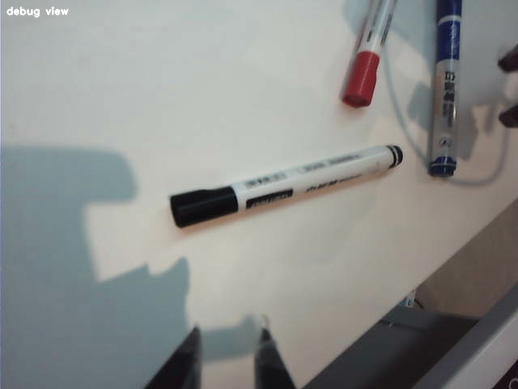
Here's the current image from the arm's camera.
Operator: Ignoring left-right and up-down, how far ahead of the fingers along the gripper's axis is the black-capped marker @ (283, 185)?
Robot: 10.9cm
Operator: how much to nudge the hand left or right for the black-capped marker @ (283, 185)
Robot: 1.8cm to the right
